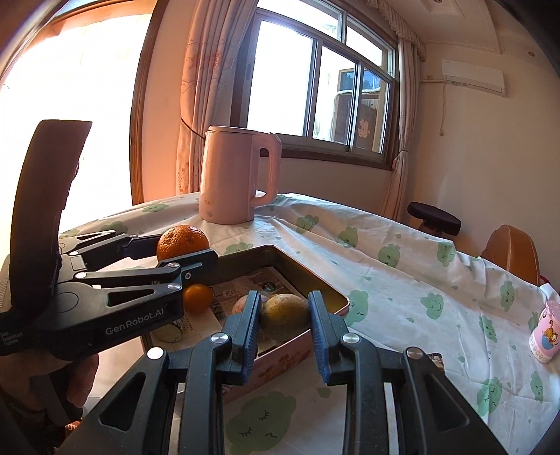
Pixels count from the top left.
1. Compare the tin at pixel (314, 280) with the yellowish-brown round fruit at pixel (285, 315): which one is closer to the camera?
yellowish-brown round fruit
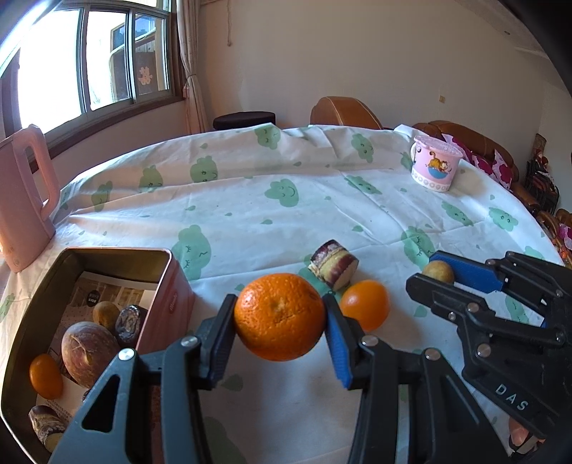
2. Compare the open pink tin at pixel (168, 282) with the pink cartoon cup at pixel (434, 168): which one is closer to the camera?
open pink tin
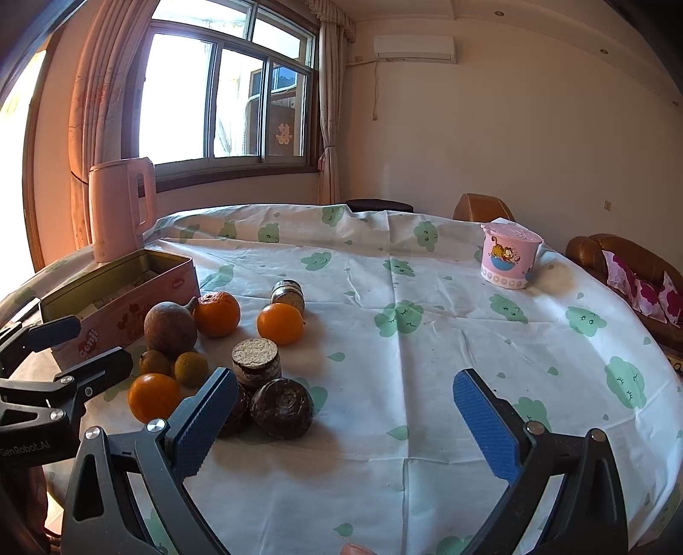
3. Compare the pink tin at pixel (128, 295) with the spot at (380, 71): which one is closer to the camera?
pink tin at pixel (128, 295)
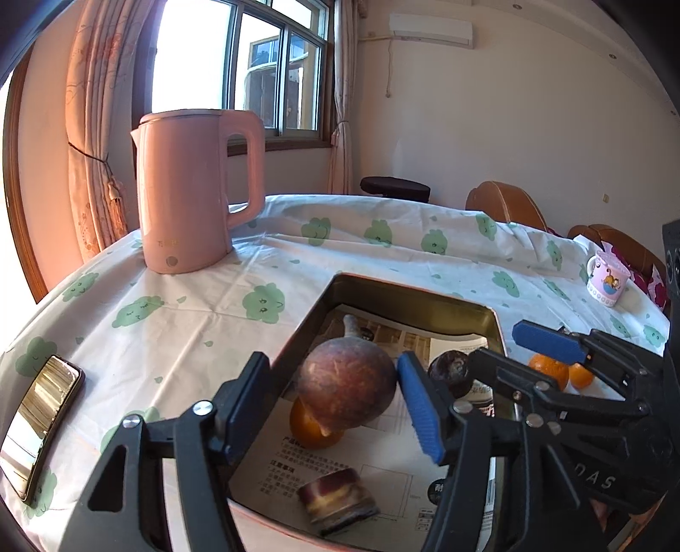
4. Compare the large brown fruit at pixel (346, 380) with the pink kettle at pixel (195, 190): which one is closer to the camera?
large brown fruit
